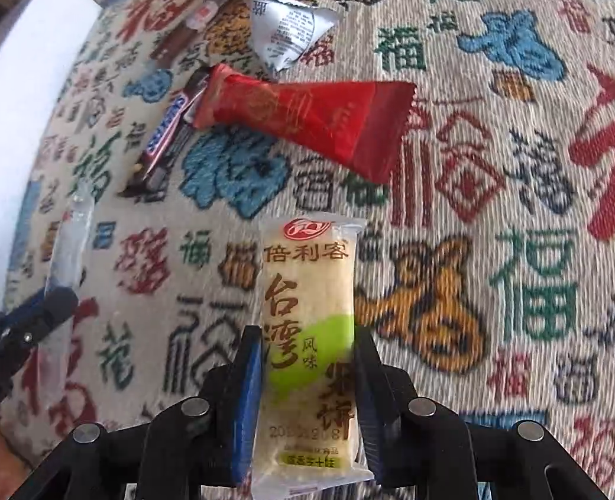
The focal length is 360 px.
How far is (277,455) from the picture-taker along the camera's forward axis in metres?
0.103

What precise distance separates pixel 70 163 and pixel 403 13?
11.44 inches

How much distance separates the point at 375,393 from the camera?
8.6cm

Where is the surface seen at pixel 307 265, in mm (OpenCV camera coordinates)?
(0, 5, 119)

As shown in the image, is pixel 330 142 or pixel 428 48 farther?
pixel 428 48

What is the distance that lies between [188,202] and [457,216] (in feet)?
0.469

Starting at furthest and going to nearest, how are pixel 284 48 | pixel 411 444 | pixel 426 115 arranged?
pixel 284 48
pixel 426 115
pixel 411 444

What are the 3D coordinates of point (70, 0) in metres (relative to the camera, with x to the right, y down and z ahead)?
(-0.296, -0.310, 0.303)

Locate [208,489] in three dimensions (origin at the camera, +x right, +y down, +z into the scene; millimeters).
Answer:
(-50, 122, 152)

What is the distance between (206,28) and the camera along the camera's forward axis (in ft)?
0.803

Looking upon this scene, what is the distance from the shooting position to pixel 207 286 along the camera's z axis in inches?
7.13

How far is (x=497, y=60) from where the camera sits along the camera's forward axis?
0.504ft

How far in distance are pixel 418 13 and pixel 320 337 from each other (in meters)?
0.191

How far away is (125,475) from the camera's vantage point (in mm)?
62

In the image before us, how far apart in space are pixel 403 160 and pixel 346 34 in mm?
96

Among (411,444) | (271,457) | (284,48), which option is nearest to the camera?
(411,444)

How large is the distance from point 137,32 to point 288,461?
378 millimetres

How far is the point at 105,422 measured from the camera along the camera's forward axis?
18.7 cm

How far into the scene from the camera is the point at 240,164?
0.635ft

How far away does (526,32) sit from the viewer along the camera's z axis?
0.151 m

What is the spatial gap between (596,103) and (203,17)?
0.881ft

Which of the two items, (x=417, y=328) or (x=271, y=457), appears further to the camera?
(x=417, y=328)

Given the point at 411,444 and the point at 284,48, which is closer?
the point at 411,444
